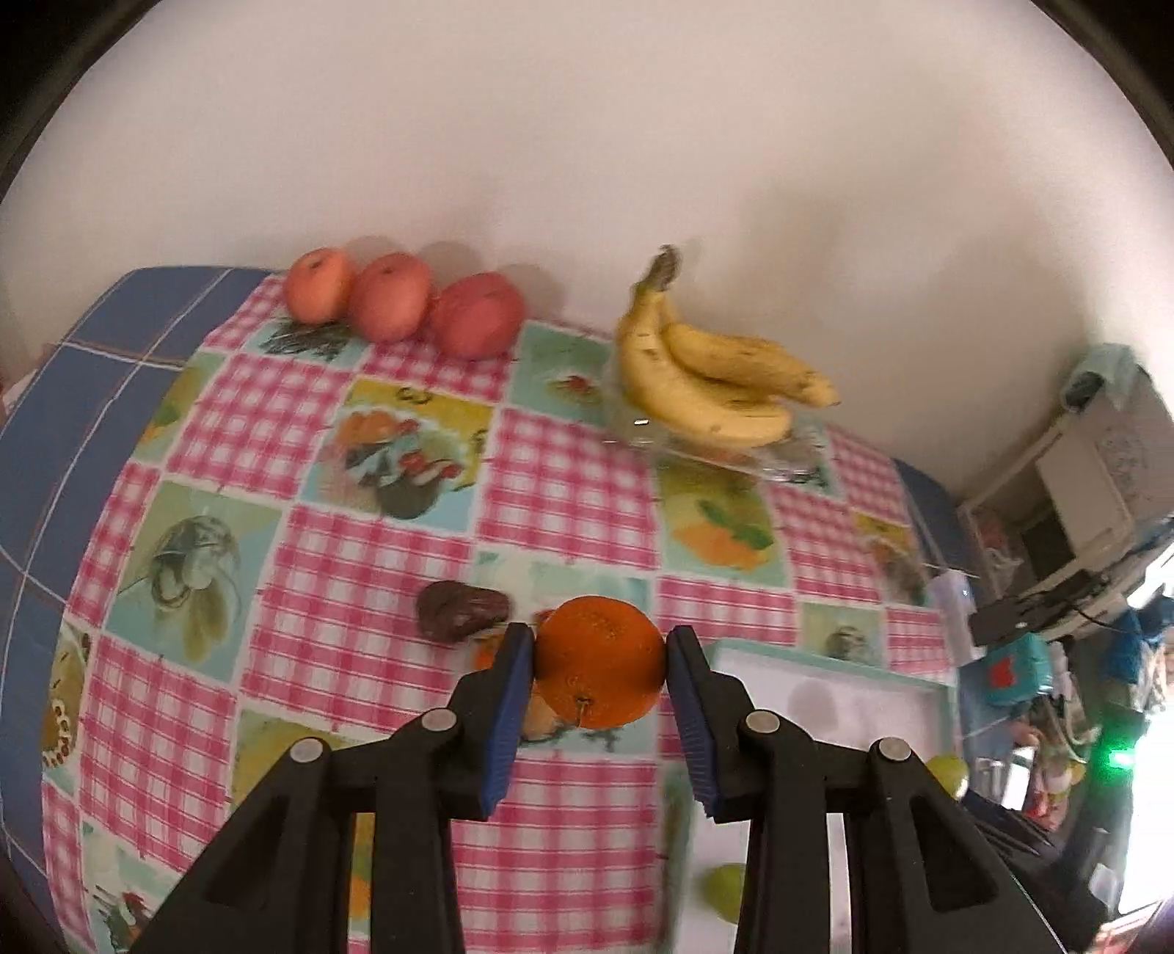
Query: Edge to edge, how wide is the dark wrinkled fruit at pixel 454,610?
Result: roughly 2.9 centimeters
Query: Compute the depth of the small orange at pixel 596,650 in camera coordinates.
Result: roughly 11.6 centimeters
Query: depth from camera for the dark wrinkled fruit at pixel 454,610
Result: roughly 22.6 centimeters
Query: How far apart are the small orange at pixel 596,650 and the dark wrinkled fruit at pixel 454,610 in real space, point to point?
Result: roughly 13.3 centimeters
